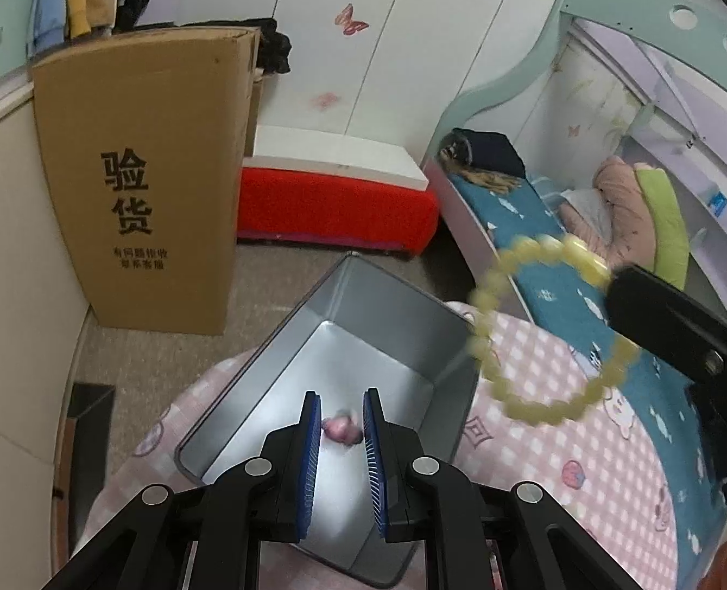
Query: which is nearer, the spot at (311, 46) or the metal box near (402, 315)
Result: the metal box near (402, 315)
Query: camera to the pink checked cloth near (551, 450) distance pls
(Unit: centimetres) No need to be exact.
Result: 22 centimetres
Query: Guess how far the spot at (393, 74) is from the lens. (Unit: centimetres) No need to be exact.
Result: 112 centimetres
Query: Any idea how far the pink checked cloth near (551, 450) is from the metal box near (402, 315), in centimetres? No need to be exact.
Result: 17 centimetres
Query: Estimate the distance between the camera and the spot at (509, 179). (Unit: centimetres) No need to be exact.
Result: 127 centimetres
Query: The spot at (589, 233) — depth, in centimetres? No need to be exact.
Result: 120 centimetres
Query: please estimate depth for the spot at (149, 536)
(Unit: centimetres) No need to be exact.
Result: 4 centimetres
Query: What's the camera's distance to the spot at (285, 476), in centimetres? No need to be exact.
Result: 7 centimetres
